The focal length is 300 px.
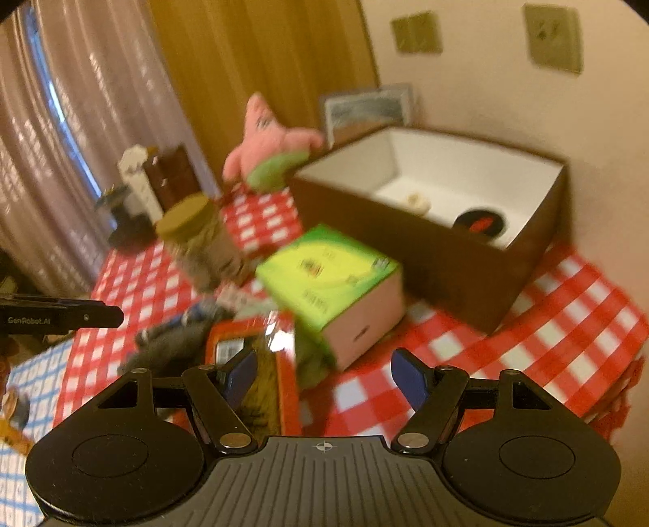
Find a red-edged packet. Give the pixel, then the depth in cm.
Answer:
[270,388], 25.3 cm

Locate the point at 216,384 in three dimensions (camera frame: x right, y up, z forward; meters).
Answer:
(-0.038, -0.038, 0.099)

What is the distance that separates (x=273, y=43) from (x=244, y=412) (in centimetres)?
76.6

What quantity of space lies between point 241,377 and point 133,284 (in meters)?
0.560

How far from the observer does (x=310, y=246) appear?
0.331m

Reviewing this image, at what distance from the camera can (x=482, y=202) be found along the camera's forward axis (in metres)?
0.448

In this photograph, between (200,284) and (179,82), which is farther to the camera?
(179,82)

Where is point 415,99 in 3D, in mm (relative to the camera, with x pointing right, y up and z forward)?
(210, 412, 584)

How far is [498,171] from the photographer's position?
1.276 feet

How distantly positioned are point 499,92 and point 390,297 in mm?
377

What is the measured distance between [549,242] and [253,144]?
592 millimetres

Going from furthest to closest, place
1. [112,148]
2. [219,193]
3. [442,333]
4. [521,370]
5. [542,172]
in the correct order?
[112,148], [219,193], [542,172], [442,333], [521,370]

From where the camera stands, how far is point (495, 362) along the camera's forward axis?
0.843 ft

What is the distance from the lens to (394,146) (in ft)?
1.759

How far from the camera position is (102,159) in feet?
4.011

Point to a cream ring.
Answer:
(417,201)

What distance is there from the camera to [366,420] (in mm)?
254

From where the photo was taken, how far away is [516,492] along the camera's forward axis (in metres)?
0.039

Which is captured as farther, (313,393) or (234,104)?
(234,104)
